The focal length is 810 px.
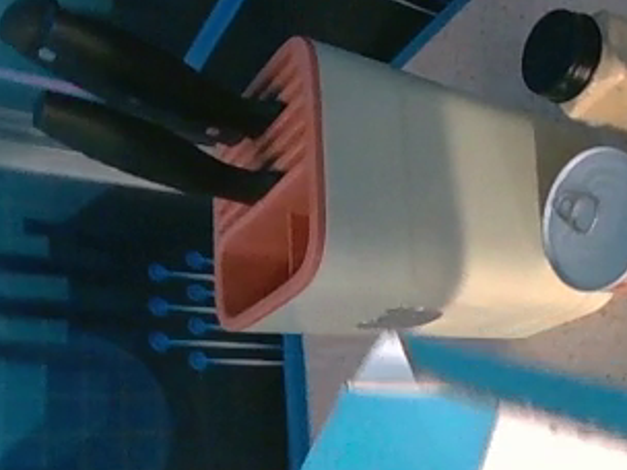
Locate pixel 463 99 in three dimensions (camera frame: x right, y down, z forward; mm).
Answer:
(82, -74, 442)

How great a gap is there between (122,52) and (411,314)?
19.1 centimetres

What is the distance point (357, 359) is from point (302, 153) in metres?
0.369

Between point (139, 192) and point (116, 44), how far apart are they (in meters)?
0.535

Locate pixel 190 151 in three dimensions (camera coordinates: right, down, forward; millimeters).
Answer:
(-55, -38, 395)

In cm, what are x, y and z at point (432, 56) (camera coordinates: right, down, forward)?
(10.0, -14.8, 68.0)

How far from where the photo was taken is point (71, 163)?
85.5 centimetres

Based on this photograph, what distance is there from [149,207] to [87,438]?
0.815 ft

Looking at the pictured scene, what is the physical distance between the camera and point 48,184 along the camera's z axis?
33.58 inches

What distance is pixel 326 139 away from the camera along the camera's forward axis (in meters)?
0.384

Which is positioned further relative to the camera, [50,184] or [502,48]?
[50,184]

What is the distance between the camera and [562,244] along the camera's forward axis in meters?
0.422

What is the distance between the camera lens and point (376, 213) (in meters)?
0.385

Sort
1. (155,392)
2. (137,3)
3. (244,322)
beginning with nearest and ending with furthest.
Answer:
(244,322) < (137,3) < (155,392)

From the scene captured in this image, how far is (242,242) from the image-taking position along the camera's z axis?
460mm

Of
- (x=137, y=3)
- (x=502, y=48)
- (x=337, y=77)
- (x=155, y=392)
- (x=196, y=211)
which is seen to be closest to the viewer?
(x=337, y=77)

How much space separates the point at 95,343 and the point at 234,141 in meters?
0.421

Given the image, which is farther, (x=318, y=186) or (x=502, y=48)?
(x=502, y=48)

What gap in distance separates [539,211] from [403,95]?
0.100 meters

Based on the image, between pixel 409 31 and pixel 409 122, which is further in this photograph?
pixel 409 31

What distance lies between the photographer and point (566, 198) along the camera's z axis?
1.385ft

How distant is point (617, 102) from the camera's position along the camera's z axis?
38.6 cm

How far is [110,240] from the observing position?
0.860 meters
